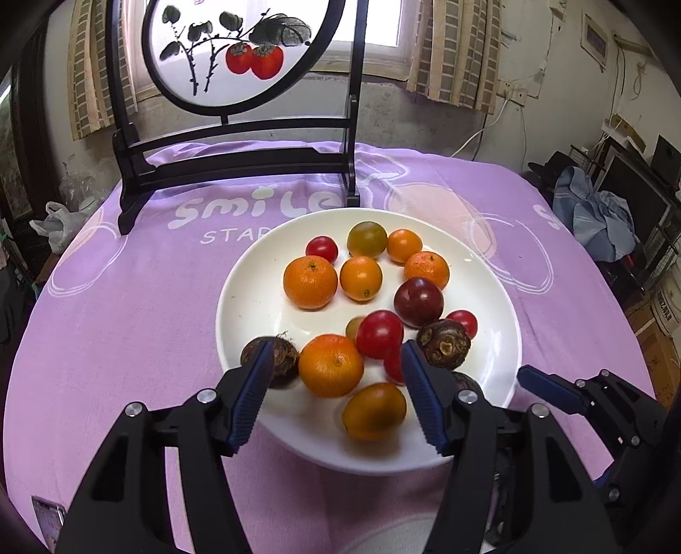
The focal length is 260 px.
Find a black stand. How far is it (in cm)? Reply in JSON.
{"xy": [140, 177], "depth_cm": 30.7}
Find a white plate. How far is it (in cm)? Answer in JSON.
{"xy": [254, 306], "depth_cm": 21.5}
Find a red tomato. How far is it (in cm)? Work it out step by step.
Location: (381, 330)
Edges: (372, 357), (388, 310)
Apparent size = sqrt((388 - 372)^2 + (357 - 310)^2) = 50 px
Actual size: about 3.3 cm
Depth = focal length * actual size / apparent size = 260 * 3.3 / 50 = 17.2 cm
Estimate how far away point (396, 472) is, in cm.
11.7
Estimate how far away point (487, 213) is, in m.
0.344
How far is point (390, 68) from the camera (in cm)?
67.7
